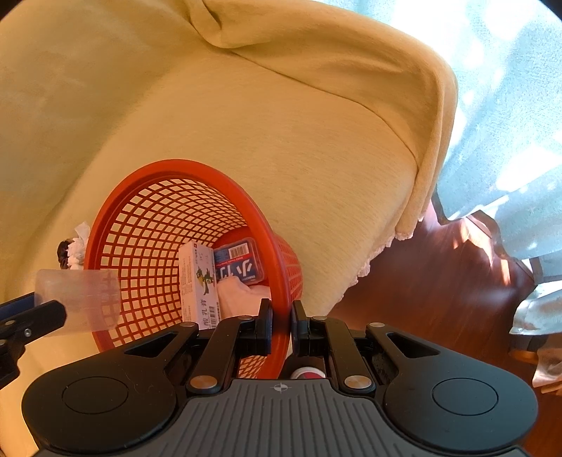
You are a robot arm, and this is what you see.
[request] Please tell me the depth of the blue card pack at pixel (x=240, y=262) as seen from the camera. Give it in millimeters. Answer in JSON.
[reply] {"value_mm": 310}
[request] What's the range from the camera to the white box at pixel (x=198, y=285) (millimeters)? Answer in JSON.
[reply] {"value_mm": 257}
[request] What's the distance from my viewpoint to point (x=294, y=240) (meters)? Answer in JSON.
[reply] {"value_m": 0.372}
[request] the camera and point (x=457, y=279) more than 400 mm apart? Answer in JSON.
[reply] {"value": true}
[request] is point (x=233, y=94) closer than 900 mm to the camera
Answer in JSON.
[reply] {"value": true}
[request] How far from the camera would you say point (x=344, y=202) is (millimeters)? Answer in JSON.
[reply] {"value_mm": 383}
